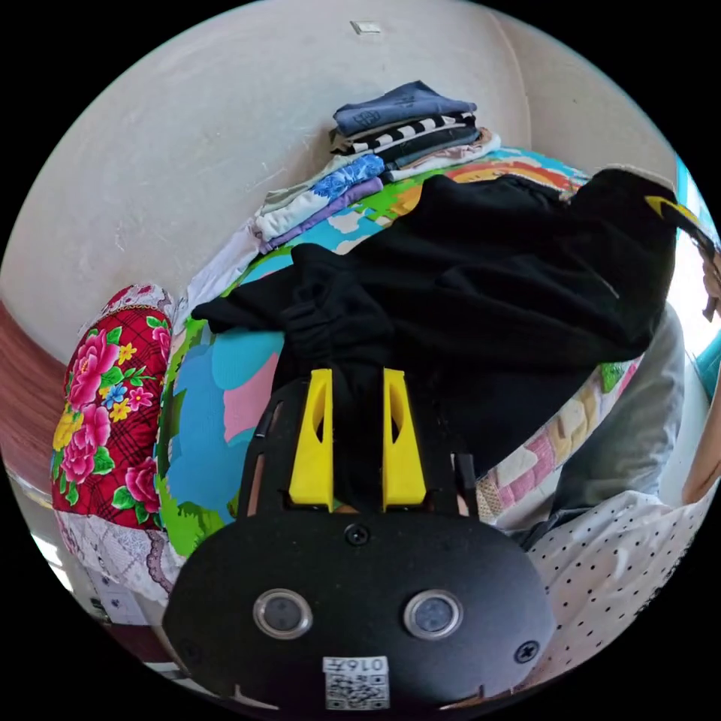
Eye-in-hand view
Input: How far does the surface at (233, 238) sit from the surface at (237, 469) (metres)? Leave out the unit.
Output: 0.758
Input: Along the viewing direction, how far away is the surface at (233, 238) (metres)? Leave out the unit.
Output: 0.585
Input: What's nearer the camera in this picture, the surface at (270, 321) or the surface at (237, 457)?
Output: surface at (237, 457)
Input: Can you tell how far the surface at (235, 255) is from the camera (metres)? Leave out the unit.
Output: 0.549
